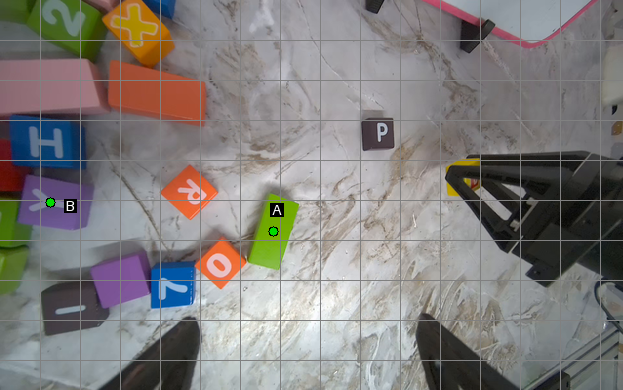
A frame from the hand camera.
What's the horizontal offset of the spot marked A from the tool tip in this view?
About 0.031 meters to the left.
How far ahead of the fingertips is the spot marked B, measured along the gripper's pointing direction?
About 0.065 meters along the axis.
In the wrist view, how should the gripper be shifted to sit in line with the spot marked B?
Slide 0.169 meters to the left and 0.023 meters up.
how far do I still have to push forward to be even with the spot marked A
Around 0.099 meters forward.
